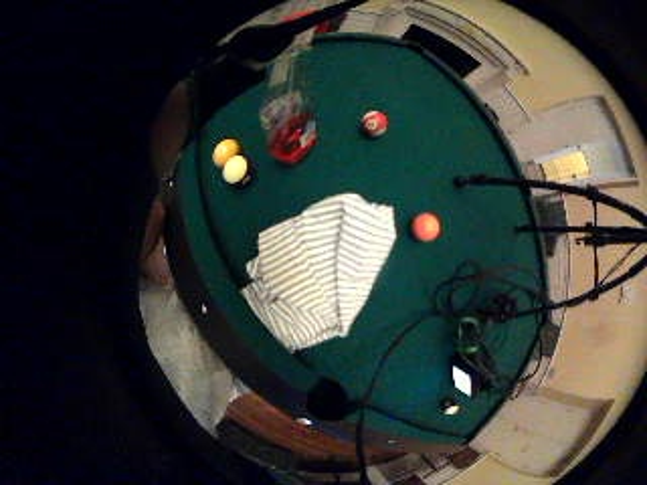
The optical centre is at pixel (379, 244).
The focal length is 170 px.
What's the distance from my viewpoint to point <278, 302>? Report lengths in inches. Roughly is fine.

I'd say 9 inches.

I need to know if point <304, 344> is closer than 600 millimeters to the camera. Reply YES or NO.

YES

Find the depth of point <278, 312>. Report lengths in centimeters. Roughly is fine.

I'd estimate 22 centimeters.

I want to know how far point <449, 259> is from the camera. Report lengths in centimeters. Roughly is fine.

Roughly 36 centimeters from the viewpoint.

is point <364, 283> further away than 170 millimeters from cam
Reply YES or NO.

YES

